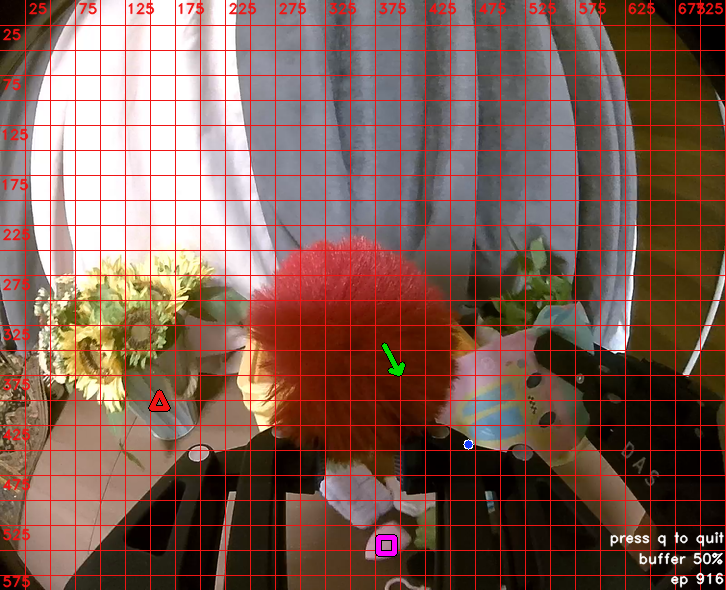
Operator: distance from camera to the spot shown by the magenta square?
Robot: 8.1 inches.
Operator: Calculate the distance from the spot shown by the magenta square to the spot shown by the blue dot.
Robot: 9.5 inches.
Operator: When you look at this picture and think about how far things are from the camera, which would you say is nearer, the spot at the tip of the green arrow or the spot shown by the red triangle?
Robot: The spot at the tip of the green arrow.
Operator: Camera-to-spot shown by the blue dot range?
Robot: 2.7 inches.
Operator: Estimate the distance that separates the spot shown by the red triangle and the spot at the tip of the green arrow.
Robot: 13.9 inches.
